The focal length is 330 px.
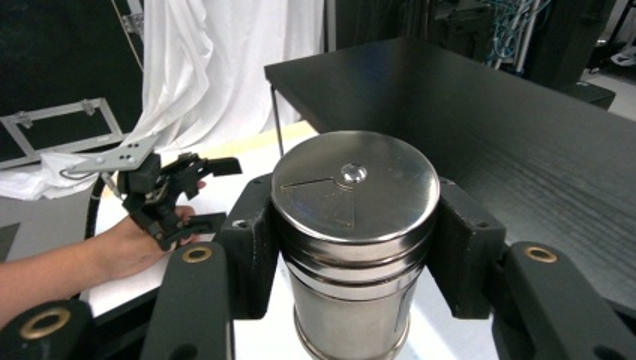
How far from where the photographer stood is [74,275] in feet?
1.225

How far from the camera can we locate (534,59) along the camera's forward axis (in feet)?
6.865

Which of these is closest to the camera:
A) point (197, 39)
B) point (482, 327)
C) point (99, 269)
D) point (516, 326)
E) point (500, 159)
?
point (516, 326)

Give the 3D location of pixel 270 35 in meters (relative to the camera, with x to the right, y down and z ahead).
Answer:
(-0.251, -0.769, 1.737)

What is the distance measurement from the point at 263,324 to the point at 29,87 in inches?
71.71

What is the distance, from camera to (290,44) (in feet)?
5.935

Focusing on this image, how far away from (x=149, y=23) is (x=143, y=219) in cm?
149.9

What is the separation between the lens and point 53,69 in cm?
150.2

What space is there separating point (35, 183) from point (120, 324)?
2.103 m

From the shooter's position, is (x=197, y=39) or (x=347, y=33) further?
(x=347, y=33)

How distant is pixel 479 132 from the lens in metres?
0.239

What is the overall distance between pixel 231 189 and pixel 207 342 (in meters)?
0.508

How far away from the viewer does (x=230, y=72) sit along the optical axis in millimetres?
1781

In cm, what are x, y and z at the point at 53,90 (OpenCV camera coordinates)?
(-126.4, -42.3, 154.6)

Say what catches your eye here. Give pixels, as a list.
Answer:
- cylinder (353,240)

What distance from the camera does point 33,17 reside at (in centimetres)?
137.9

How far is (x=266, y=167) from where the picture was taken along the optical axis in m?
0.584

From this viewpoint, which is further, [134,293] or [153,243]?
[134,293]
